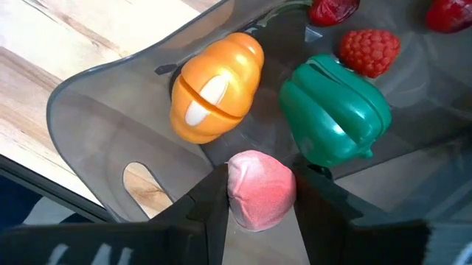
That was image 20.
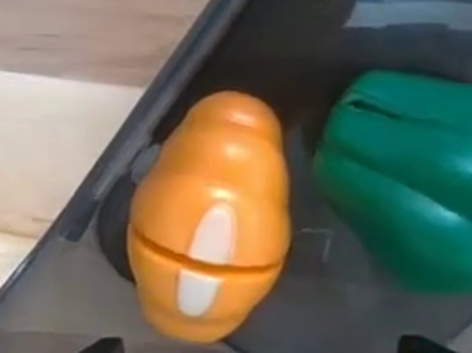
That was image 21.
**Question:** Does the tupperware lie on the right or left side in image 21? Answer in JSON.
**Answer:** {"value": "left"}

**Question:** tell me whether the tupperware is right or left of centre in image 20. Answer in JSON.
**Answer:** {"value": "right"}

